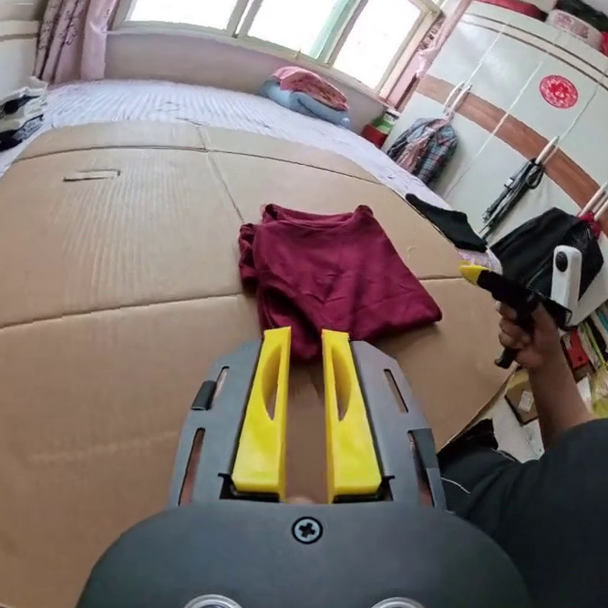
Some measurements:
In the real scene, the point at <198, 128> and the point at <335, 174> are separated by 21.7 inches, point to point.
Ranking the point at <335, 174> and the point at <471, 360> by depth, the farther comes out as the point at <335, 174>.
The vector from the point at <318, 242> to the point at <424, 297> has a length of 8.9 inches.
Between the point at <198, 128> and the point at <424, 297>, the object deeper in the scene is the point at <198, 128>.
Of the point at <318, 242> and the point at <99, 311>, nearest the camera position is the point at <99, 311>.
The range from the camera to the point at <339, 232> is 19.0 inches.
